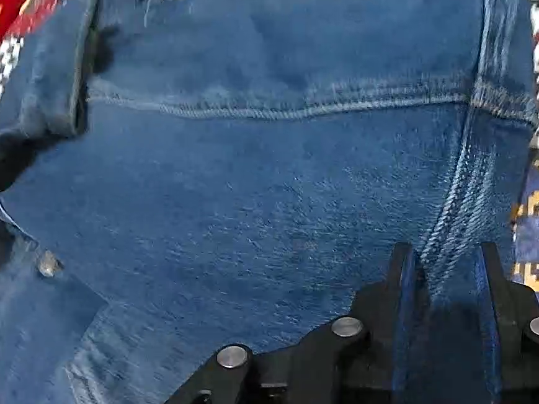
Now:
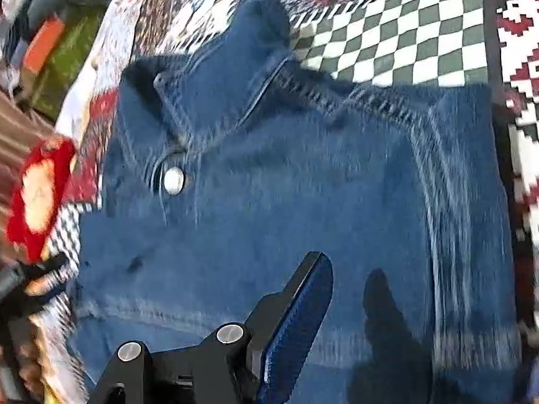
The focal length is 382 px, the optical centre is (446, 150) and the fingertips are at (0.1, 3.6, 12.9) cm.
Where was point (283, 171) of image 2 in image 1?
out of view
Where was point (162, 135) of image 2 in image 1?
out of view
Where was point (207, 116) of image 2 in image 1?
out of view
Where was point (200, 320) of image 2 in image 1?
[170, 101]
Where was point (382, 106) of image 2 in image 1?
out of view
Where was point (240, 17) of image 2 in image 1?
out of view
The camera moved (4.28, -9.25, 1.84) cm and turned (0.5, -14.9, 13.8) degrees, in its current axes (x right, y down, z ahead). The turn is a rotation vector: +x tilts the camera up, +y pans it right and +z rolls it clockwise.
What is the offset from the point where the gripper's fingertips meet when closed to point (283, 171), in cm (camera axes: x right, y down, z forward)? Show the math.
Match in image 1: out of view, so can't triangulate
Estimated depth: about 20.4 cm
Right of the camera: about -9.3 cm
Down from the camera: about 1.2 cm
From the fingertips = (right, down, depth) - fingertips = (-9.3, 1.2, 20.4) - (0.1, 3.6, 12.9) = (-9.4, -2.4, 7.5) cm
If I closed now, would that point be between the fingertips? no
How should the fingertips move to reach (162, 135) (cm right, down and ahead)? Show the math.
Match in image 1: out of view, so can't triangulate
Estimated depth: about 23.4 cm
Right of the camera: about -21.9 cm
Down from the camera: about -1.2 cm
From the fingertips = (right, down, depth) - fingertips = (-21.9, -1.2, 23.4) - (0.1, 3.6, 12.9) = (-22.0, -4.8, 10.5) cm
If I closed now, would that point be between the fingertips? no
